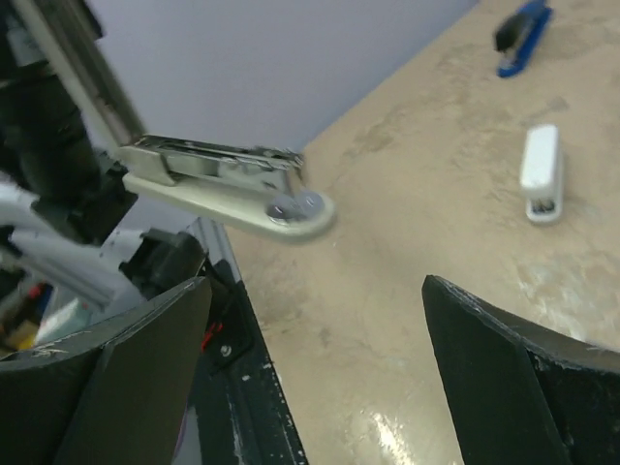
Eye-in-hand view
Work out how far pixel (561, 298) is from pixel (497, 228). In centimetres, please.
approx. 9.9 centimetres

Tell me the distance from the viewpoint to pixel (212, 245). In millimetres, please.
approx. 687 millimetres

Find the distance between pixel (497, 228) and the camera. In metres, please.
approx. 0.388 metres

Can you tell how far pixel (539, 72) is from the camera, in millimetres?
approx. 501 millimetres

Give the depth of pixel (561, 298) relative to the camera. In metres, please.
approx. 0.312 metres

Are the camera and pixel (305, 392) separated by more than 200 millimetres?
yes

